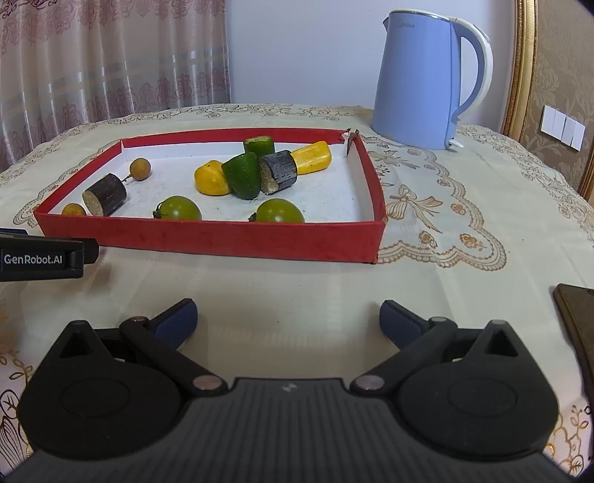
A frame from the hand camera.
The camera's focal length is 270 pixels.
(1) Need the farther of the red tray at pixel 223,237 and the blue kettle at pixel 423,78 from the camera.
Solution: The blue kettle is the farther one.
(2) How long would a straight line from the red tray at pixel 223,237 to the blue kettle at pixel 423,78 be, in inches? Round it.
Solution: Around 15 inches.
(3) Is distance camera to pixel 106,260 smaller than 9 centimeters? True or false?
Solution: false
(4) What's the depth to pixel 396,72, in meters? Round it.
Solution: Looks like 0.36 meters.
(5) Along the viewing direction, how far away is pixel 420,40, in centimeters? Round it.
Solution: I'd estimate 30 centimeters.
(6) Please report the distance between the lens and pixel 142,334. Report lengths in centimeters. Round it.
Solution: Estimated at 7 centimeters.
